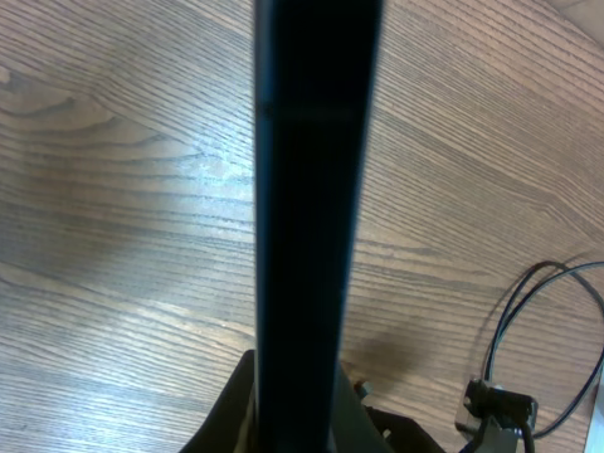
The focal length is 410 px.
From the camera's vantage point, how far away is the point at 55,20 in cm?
25.5

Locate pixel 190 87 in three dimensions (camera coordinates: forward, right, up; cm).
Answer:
(29.3, -8.2, 10.1)

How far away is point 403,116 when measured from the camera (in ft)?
1.189

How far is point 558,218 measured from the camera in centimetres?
45.4

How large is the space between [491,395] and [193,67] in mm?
318

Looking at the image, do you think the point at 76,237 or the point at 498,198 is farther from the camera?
the point at 498,198

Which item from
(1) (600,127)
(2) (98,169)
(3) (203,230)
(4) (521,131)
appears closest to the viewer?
(2) (98,169)

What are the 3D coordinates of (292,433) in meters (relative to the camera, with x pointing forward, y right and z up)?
(0.063, -0.002, -0.032)

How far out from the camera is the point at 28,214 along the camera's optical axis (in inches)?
10.51

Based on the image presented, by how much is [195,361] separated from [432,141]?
11.10 inches

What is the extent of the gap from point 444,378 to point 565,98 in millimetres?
309

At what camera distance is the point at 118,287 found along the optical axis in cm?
29.8

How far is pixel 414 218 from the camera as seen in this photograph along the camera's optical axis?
1.264 feet

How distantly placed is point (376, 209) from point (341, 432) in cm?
31.5

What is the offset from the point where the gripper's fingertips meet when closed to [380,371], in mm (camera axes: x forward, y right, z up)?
(308, 83, -107)

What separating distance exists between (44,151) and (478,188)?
37.3cm

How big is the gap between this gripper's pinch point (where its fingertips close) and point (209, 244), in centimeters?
23.3

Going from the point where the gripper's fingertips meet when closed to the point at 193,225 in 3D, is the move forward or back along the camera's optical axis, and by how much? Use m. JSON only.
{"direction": "forward", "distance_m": 0.216}

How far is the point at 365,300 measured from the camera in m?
0.381

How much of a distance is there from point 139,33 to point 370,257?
0.846 feet

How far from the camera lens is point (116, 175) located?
28.4cm

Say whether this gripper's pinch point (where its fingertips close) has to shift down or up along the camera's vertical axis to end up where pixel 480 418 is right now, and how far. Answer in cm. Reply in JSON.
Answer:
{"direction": "down", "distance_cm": 10.0}

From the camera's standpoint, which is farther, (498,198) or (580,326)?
(580,326)

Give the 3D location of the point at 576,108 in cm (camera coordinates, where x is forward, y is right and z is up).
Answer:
(43.6, 28.1, 12.1)

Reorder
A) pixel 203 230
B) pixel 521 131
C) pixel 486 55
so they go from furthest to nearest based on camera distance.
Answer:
1. pixel 521 131
2. pixel 486 55
3. pixel 203 230

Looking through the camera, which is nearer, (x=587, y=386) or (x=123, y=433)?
(x=123, y=433)

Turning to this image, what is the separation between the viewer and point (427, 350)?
0.419 meters
